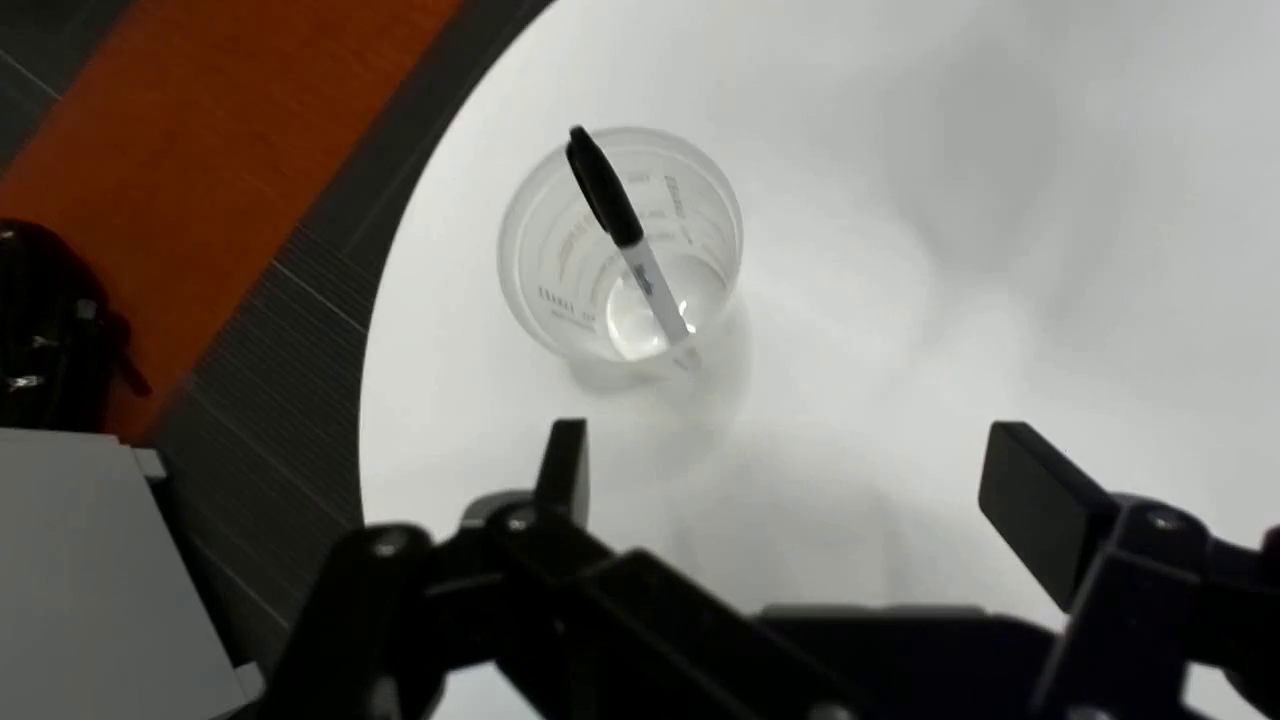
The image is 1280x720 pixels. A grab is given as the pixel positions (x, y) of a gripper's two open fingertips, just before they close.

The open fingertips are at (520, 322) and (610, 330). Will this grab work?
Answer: No

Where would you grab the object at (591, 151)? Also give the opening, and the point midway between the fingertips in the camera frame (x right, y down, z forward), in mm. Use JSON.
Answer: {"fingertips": [[564, 220], [652, 185]], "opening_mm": 34, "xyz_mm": [-14, -57, 265]}

